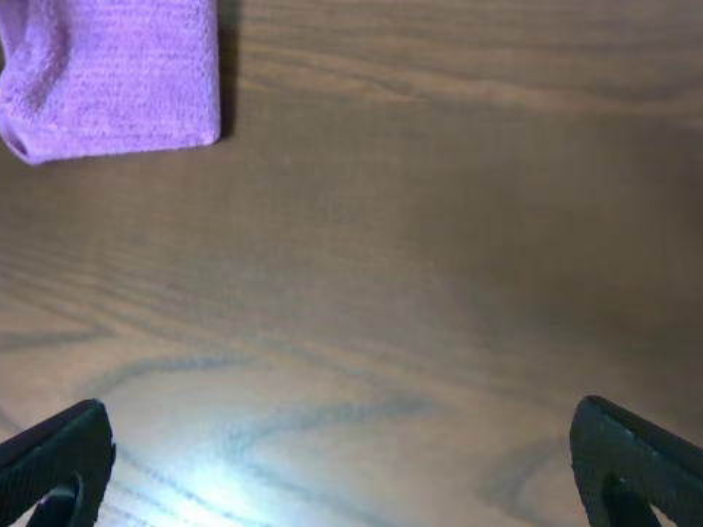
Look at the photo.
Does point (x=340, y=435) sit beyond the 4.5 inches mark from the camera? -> yes
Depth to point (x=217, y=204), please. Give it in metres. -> 0.304 metres
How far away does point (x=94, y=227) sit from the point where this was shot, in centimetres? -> 31.3 centimetres
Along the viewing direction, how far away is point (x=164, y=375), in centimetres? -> 27.7 centimetres
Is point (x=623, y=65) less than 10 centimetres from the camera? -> no
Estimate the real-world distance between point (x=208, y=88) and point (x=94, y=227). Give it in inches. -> 4.8 inches
